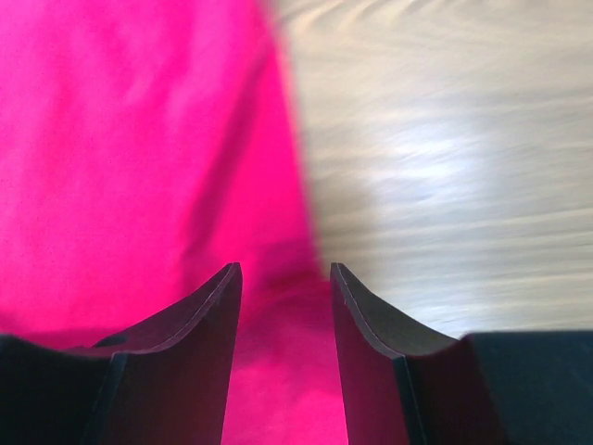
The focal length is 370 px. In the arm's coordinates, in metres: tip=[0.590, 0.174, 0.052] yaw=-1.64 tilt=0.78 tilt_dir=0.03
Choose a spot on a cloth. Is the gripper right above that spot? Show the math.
Cloth: at (149, 159)
Spot straight below the gripper: (292, 259)
Error right in the image ≈ -0.068 m
Error up in the image ≈ 0.048 m
Image right, in the arm's axes = (cos(yaw), sin(yaw)) = (cos(-1.64), sin(-1.64)) = (-0.069, -0.998)
Image up, in the arm's axes = (-sin(yaw), cos(yaw)) = (0.998, -0.069)
Move = error right * image right + error up * image up = -0.068 * (-0.069, -0.998) + 0.048 * (0.998, -0.069) = (0.053, 0.065) m
Target = tip + move = (0.590, 0.174) + (0.053, 0.065) = (0.643, 0.239) m
Distance to move = sqrt(0.053^2 + 0.065^2) = 0.084 m
Lined up (within 0.02 m)? 0.084 >= 0.02, so no
